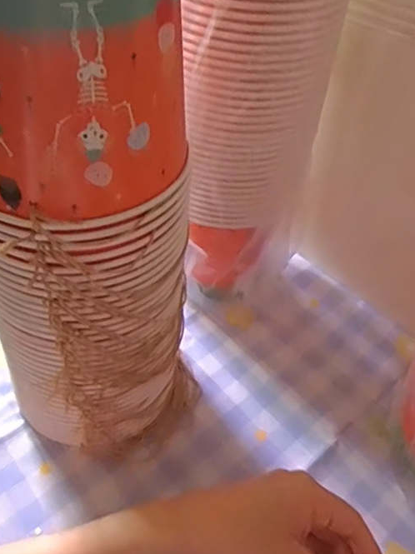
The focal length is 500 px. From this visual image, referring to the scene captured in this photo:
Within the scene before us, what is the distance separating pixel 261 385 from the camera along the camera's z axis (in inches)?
21.83

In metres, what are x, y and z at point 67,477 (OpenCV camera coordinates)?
(-0.129, 0.182, 0.460)

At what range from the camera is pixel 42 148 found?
253 millimetres

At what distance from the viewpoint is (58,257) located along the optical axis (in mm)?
302

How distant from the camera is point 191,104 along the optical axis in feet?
1.375

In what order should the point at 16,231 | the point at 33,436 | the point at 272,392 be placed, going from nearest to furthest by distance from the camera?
the point at 16,231
the point at 33,436
the point at 272,392

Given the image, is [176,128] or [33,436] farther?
[33,436]

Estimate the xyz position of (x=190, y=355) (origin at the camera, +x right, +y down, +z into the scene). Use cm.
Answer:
(-2.0, 8.7, 56.8)

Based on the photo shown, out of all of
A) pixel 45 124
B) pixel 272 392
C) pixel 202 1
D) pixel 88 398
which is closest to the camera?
pixel 45 124

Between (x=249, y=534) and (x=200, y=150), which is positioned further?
(x=200, y=150)

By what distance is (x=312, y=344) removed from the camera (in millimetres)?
595

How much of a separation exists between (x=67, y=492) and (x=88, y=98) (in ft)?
1.174

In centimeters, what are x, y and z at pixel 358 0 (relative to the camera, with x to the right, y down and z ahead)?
(16.2, -29.9, 53.2)

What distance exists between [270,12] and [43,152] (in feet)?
0.731

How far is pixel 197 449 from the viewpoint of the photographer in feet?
1.624

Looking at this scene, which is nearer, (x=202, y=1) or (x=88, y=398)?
(x=202, y=1)

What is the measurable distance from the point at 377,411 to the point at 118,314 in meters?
0.324

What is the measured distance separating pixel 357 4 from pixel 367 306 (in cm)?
35.9

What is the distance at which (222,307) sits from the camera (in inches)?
24.05

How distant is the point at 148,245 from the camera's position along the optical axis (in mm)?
325

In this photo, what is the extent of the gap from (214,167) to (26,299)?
0.216 m

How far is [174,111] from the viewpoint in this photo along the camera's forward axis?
29.2cm

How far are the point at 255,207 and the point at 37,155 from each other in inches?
11.27
